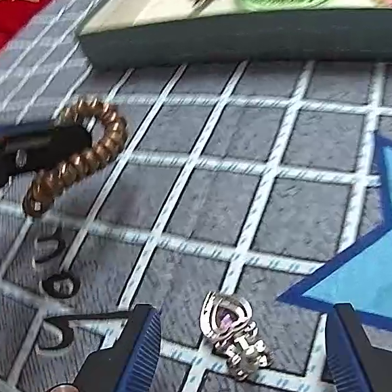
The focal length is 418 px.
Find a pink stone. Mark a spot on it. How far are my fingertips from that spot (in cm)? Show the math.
Where the fingertips would meet: pixel (243, 325), depth ≈ 12.9 cm
Pink stone: pixel (235, 334), depth ≈ 14.1 cm
Ahead = object depth - fingertip depth = 14.1 - 12.9 = 1.2 cm
Right of the fingertips ≈ -0.3 cm
Down from the fingertips ≈ 0.6 cm
Distance = √(ahead² + right² + down²) = √(1.2² + (-0.3)² + 0.6²) = 1.4 cm
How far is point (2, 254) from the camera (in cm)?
19.1
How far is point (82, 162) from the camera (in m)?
0.155
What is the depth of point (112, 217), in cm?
18.7
